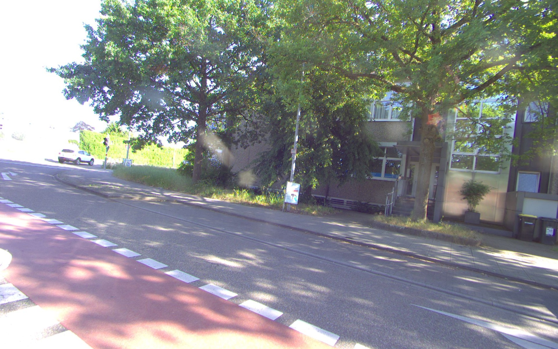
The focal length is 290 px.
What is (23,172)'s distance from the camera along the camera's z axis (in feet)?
55.4

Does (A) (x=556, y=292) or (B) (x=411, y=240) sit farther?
(B) (x=411, y=240)

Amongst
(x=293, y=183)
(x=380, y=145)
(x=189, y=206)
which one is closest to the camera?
(x=189, y=206)

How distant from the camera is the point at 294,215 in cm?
1156

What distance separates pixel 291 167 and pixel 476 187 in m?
9.17

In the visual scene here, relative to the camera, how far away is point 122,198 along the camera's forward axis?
11.2 meters

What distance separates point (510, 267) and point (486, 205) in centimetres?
1055

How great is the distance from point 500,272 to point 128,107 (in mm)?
18962

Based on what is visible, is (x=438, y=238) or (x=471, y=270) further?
(x=438, y=238)

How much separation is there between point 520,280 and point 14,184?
55.1 feet

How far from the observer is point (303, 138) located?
531 inches

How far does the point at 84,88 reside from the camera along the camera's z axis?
13.8 meters

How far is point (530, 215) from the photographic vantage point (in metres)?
12.4

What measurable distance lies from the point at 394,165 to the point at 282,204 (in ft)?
40.9

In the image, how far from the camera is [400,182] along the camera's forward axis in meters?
15.4

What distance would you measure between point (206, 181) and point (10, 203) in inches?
407

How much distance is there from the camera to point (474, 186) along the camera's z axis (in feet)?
46.7

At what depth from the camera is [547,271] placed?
6.96 meters

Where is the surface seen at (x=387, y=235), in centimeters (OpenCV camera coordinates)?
(348, 166, 934)

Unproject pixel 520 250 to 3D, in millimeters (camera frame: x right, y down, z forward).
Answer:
(7967, 2164, 9506)

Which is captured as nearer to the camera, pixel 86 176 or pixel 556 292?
pixel 556 292

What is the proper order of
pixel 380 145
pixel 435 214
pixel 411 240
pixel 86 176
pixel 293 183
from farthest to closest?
pixel 86 176
pixel 380 145
pixel 435 214
pixel 293 183
pixel 411 240

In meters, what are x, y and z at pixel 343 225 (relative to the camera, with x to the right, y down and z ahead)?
(2.30, 1.49, 10.39)
